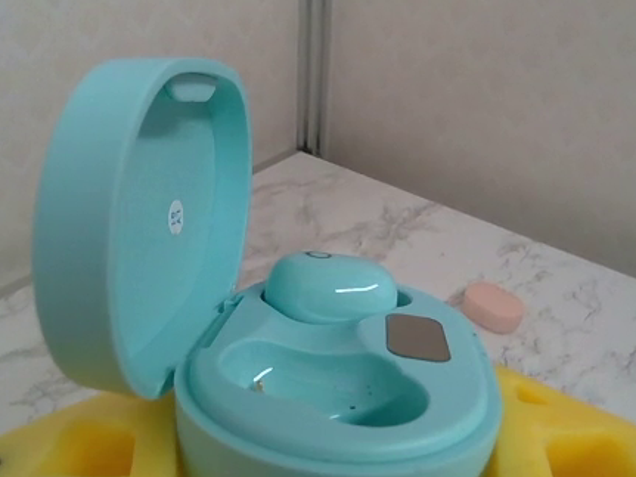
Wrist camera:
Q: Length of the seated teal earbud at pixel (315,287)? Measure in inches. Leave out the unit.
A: 0.8
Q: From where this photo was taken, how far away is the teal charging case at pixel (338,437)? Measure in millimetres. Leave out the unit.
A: 55
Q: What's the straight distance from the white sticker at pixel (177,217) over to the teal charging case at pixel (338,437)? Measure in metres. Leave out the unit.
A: 0.047
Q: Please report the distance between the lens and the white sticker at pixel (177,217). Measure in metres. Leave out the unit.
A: 0.089
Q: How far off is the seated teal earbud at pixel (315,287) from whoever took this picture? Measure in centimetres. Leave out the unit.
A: 8.6
